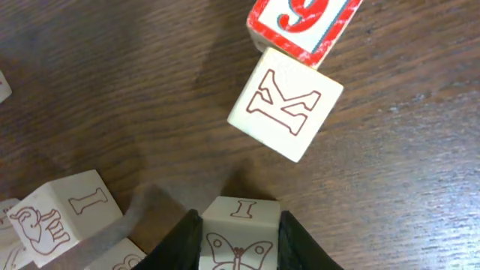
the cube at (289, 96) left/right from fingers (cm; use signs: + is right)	1.8
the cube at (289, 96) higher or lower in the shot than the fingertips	higher
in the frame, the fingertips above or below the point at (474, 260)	above
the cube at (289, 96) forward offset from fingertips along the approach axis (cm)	1.1
